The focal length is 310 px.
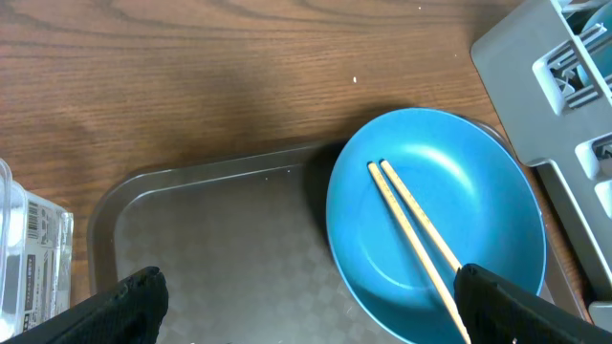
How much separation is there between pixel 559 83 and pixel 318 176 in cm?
26.3

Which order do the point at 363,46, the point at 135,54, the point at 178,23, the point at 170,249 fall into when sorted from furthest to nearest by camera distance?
the point at 363,46, the point at 178,23, the point at 135,54, the point at 170,249

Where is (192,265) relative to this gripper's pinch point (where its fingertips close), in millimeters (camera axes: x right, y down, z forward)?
(-92, 41, 153)

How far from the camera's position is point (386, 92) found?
347 millimetres

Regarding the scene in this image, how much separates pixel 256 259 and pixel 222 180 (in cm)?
7.5

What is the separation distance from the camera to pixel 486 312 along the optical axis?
0.082m

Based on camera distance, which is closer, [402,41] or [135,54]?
[135,54]

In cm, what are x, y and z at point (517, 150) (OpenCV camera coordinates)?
(24.2, -2.5, 35.6)

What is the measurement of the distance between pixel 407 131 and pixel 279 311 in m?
0.200

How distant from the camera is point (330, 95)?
1.082 feet

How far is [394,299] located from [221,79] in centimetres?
26.3

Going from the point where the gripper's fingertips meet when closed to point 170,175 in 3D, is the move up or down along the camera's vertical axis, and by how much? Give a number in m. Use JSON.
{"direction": "up", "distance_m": 0.031}

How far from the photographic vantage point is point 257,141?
296 mm

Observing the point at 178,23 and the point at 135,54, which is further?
the point at 178,23

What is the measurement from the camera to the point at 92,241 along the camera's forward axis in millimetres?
234

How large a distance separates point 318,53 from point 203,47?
0.122 meters

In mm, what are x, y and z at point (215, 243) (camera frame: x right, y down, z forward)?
(-77, 59, 257)

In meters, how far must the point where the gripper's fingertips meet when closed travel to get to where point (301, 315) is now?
0.180

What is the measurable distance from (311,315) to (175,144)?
0.189 meters

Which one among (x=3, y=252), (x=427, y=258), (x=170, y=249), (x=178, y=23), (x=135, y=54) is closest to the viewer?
(x=3, y=252)

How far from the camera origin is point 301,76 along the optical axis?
330mm

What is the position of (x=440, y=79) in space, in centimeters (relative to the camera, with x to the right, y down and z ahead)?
(15.8, -11.1, 37.0)

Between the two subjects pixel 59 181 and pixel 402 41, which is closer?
pixel 59 181

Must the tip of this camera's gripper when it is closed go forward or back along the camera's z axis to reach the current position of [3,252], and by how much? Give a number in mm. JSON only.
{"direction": "forward", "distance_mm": 53}

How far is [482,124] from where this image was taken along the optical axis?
0.355m

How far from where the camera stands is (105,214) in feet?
0.791

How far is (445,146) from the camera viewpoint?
1.016 feet
